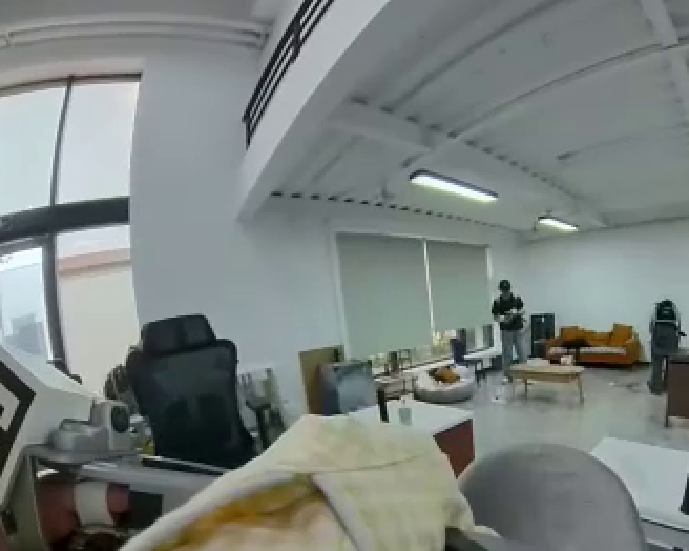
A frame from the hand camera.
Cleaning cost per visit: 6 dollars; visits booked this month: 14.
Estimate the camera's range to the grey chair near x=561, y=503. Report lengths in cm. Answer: 27 centimeters
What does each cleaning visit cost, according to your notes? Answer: Each cleaning visit costs 6 dollars.
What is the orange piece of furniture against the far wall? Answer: It is a sofa with orange cushions.
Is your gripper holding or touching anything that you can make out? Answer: No, I can't see my gripper holding or touching anything in this view.
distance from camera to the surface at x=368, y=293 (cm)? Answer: 457 centimeters
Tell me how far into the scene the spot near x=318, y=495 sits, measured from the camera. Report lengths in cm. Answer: 7 centimeters
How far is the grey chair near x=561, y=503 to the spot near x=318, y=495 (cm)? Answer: 42 centimeters
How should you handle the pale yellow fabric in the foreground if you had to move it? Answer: Pinch a fold and lift gently.
